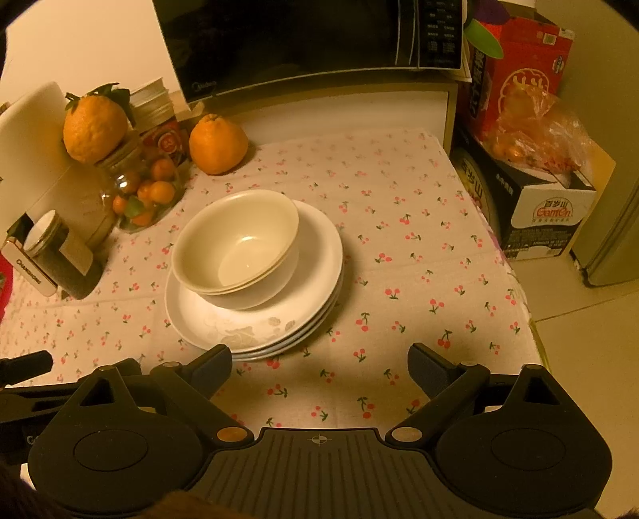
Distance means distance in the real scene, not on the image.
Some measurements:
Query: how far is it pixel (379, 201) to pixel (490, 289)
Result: distance from pixel (379, 201) to pixel (490, 289) is roughly 17.3 cm
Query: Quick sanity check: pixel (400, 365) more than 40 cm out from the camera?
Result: No.
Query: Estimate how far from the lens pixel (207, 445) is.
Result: Pixel (207, 445) is at a depth of 5.5 cm.
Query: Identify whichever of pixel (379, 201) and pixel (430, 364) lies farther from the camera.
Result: Given pixel (379, 201) and pixel (430, 364), the farther one from the lens is pixel (379, 201).
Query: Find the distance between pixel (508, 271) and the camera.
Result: In camera coordinates, pixel (508, 271) has a depth of 27.2 cm.
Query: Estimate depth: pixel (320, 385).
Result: From where the picture was taken, pixel (320, 385) is about 23.6 cm away.
